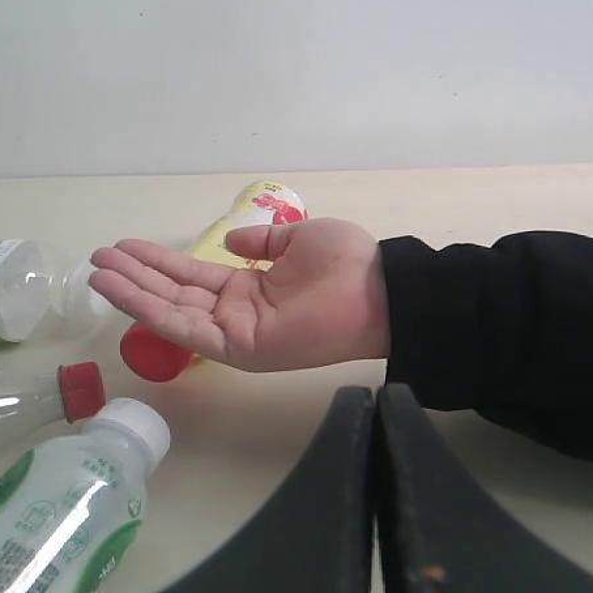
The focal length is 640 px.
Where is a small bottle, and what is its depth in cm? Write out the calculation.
Position in the image: (52, 528)
Edges: (11, 466), (122, 556)
Size in the image = √((122 - 11)² + (556 - 466)²) = 143 px
Actual size ≈ 5.8 cm
Distance = focal length · actual size / size in the image = 640 · 5.8 / 143 = 26.0 cm
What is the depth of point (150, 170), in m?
0.688
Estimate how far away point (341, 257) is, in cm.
29.9
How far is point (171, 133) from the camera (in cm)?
66.5
